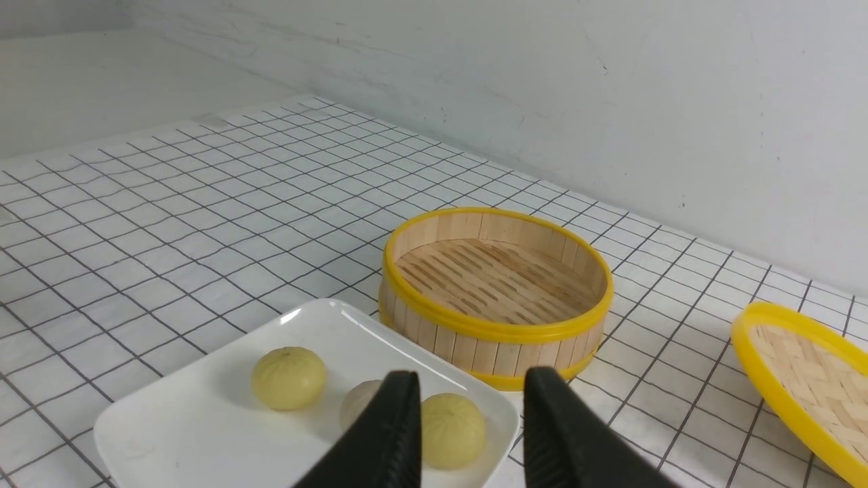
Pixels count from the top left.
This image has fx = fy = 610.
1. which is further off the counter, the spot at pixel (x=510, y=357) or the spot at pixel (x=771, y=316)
spot at pixel (x=771, y=316)
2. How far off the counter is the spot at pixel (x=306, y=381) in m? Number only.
0.037
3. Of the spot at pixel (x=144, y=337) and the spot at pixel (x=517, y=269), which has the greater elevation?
spot at pixel (x=517, y=269)
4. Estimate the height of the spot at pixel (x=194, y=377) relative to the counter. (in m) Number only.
0.016
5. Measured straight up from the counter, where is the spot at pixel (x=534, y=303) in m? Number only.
0.032
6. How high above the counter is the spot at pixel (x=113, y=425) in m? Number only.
0.021
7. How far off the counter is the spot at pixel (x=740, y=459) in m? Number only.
0.000
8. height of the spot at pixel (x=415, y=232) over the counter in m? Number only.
0.058
